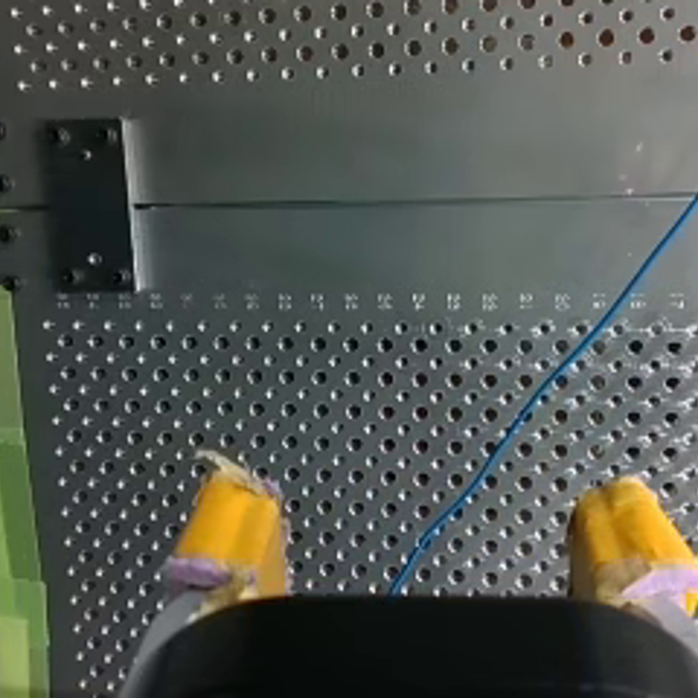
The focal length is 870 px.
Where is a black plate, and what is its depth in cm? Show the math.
Pixel: (88, 205)
Edge pixels: (78, 120), (95, 288)
Size in the image = √((95 − 78)² + (288 − 120)²) = 169 px
Actual size ≈ 9.6 cm
Depth = focal length × actual size / size in the image = 870 × 9.6 / 169 = 49.4 cm
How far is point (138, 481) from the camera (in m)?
0.547
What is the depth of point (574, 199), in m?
0.467
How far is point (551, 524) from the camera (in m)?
0.505
